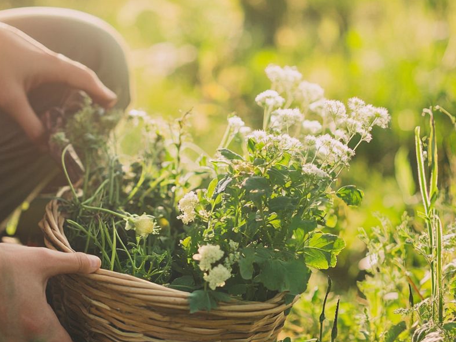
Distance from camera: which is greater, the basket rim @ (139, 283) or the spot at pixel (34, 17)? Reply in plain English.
When the basket rim @ (139, 283) and the spot at pixel (34, 17) are compared by camera distance, the farther is the spot at pixel (34, 17).
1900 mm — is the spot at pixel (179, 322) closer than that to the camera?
Yes
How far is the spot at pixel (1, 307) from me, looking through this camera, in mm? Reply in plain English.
The distance from the camera to the spot at pixel (1, 307) is 898 mm.
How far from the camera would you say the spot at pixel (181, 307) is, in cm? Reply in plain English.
The spot at pixel (181, 307) sits 87.9 cm from the camera.
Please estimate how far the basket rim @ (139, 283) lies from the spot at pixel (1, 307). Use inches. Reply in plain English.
Measured in 3D, the distance from the basket rim @ (139, 283) to the spot at pixel (1, 307) is 5.4 in.
